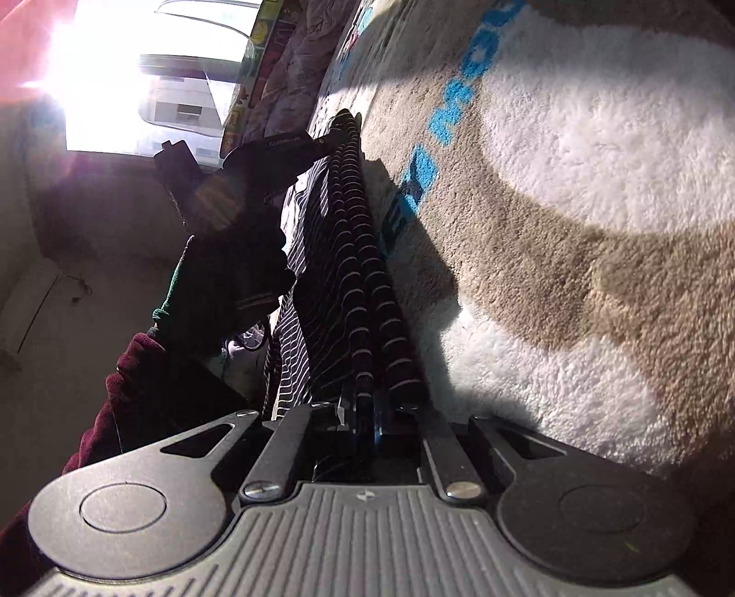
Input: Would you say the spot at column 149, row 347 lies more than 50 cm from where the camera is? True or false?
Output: false
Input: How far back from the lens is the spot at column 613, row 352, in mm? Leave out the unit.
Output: 67
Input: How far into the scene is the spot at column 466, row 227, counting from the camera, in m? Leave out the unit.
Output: 0.135
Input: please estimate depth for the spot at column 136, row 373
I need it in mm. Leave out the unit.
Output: 251
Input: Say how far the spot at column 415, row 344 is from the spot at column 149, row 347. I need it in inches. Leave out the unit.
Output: 9.5
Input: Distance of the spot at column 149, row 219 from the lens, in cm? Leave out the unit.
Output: 206.8
